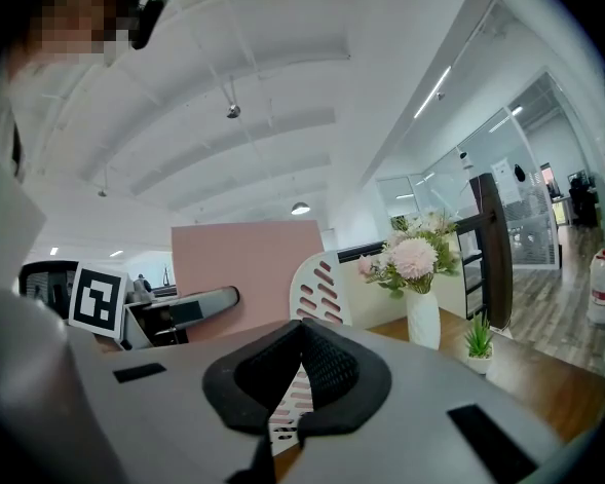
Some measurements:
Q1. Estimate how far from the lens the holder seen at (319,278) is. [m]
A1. It's 0.24 metres away.

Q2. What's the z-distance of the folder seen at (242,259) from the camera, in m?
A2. The folder seen at (242,259) sits about 0.19 metres away.

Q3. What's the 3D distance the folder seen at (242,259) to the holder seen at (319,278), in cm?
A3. They're about 12 centimetres apart.

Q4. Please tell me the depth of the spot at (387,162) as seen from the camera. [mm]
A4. The camera is 3019 millimetres from the spot at (387,162).

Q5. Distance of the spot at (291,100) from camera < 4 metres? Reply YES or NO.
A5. YES

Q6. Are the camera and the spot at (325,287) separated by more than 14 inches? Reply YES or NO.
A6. NO

